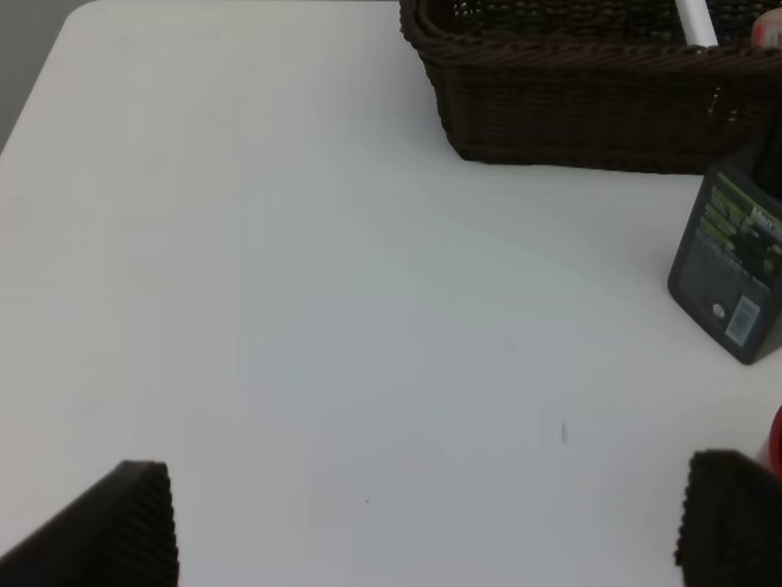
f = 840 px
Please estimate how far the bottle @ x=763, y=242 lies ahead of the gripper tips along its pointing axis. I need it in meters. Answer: 0.254
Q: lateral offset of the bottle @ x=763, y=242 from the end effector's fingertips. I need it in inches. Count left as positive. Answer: -6.2
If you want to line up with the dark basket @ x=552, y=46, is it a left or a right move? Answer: right
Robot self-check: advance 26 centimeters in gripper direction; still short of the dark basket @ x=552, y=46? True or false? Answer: True.
